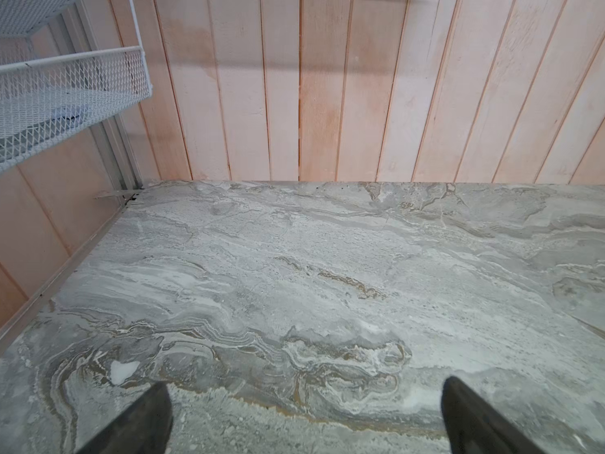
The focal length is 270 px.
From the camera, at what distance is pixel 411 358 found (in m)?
0.218

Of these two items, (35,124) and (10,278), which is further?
(10,278)

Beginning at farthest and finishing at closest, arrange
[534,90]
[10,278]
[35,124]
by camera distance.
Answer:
1. [534,90]
2. [10,278]
3. [35,124]

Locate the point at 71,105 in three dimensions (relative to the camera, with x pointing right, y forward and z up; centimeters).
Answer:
(-20.4, 24.7, 10.0)

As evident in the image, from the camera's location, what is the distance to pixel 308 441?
0.173 meters

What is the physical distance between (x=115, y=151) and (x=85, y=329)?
0.984 ft

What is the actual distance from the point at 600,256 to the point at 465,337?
238mm

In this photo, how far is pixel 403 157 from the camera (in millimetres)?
472

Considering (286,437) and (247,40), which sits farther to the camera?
(247,40)

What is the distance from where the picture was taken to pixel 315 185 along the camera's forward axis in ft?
1.464

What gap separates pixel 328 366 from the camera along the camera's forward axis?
213 millimetres

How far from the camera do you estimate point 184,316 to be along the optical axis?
24.8 cm

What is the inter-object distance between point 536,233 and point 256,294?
14.42 inches

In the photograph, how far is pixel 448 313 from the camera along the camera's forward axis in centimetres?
25.4

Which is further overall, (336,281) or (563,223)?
(563,223)

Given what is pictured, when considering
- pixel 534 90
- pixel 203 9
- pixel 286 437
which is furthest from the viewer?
pixel 534 90

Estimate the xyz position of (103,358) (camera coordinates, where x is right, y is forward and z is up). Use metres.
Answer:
(-0.159, 0.216, -0.098)

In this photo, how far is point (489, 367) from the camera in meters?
0.214

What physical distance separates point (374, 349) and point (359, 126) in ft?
1.093

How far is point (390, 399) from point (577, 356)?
6.63 inches

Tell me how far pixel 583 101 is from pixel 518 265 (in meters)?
0.320

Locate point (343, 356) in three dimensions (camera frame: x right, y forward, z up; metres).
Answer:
(0.034, 0.219, -0.099)

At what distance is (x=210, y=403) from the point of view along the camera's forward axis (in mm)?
191
